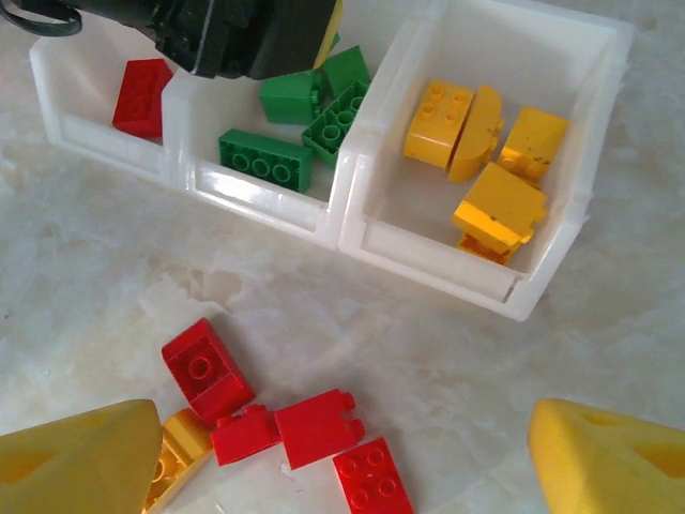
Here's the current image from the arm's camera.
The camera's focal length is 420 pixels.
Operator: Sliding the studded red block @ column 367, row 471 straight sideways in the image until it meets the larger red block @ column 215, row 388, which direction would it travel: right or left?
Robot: left
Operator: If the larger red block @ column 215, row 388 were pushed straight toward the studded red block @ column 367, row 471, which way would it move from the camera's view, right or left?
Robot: right
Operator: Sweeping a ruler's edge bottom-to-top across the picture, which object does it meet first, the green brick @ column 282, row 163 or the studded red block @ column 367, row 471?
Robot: the studded red block
